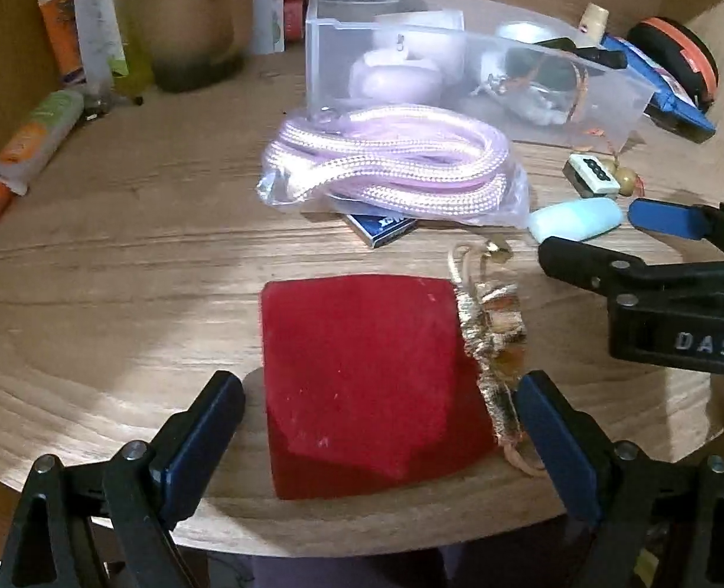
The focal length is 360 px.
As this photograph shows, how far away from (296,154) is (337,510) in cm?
13.8

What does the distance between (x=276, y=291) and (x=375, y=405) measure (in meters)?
0.054

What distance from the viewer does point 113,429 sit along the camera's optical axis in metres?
0.107

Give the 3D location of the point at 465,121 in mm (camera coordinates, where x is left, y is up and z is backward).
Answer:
(-54, 90, -169)

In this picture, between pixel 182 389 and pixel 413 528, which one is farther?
pixel 182 389

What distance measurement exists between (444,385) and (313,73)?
6.39 inches

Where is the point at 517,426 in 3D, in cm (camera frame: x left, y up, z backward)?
(-5.1, -4.5, -10.8)

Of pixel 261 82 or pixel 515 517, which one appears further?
pixel 261 82

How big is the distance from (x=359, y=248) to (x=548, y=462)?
0.376ft

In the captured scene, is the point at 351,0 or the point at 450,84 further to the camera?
the point at 351,0

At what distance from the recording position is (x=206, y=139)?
0.674 ft

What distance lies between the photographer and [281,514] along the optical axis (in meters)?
0.098

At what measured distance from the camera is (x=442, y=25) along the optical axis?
0.197 metres

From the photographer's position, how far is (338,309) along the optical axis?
0.411ft

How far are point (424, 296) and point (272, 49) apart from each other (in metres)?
0.314

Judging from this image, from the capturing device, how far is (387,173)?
0.470 ft

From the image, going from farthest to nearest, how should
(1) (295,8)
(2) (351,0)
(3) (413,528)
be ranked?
(1) (295,8), (2) (351,0), (3) (413,528)

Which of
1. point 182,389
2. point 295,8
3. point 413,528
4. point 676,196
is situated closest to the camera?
point 413,528

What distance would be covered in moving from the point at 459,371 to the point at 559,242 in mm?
75

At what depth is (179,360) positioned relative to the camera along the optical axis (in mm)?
125

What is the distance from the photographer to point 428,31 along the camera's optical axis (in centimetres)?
14.7

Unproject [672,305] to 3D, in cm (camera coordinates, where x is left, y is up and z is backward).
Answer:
(-9.1, -0.5, -7.7)

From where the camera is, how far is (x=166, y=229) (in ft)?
0.528
